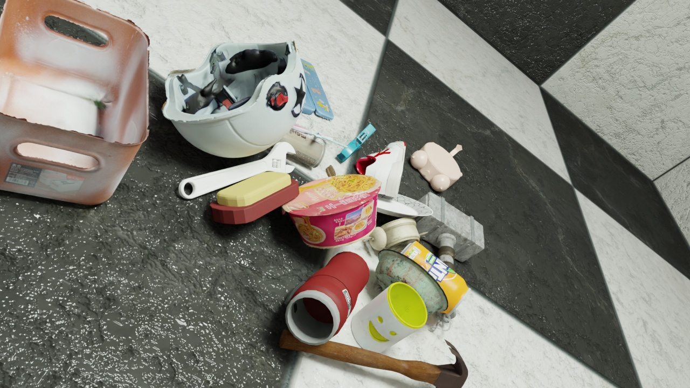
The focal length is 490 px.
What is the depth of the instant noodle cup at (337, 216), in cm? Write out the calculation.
Opposite edges: (282, 208), (376, 208)
True size parallel to the image plane ≈ 16.8 cm
Apparent size = 376 − 282 = 94 px
Distance = focal length × true size / apparent size = 490 × 16.8 / 94 = 87.6 cm
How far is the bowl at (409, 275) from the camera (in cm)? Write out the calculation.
Opposite edges: (376, 265), (447, 305)
True size parallel to the image plane ≈ 14.8 cm
Apparent size = √((447 − 376)² + (305 − 265)²) = 81 px
Distance = focal length × true size / apparent size = 490 × 14.8 / 81 = 89.5 cm
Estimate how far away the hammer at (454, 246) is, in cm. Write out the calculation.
Opposite edges: (428, 192), (446, 330)
True size parallel to the image plane ≈ 30.1 cm
Apparent size = √((446 − 428)² + (330 − 192)²) = 139 px
Distance = focal length × true size / apparent size = 490 × 30.1 / 139 = 106.1 cm
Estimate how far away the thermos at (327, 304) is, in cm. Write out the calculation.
Opposite edges: (289, 332), (368, 266)
True size parallel to the image plane ≈ 16.1 cm
Apparent size = √((368 − 289)² + (332 − 266)²) = 103 px
Distance = focal length × true size / apparent size = 490 × 16.1 / 103 = 76.6 cm
